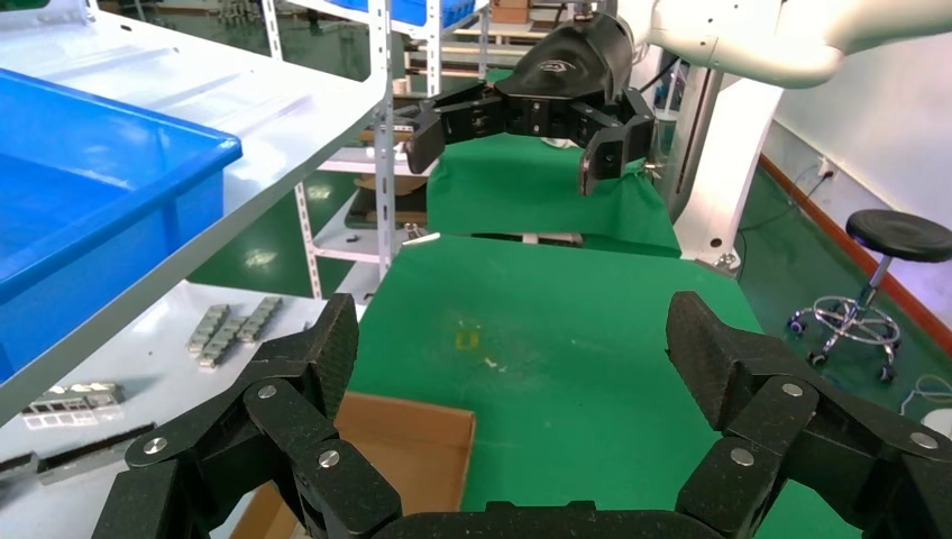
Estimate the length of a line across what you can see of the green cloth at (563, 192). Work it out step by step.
Actual span ~ 64.5 cm
Edge pixels: (429, 178), (663, 203)
Span in pixels = sqrt((663 - 429)**2 + (203 - 178)**2) = 235 px
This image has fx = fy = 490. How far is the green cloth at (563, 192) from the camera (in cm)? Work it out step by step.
Distance from the camera = focal length * actual span / span in pixels = 490 * 64.5 / 235 = 134.5 cm
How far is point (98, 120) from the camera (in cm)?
38.6
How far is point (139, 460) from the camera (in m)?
0.09
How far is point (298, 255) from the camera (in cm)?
226.0
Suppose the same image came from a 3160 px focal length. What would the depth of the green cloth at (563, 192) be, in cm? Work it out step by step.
Distance from the camera = focal length * actual span / span in pixels = 3160 * 64.5 / 235 = 867.3 cm
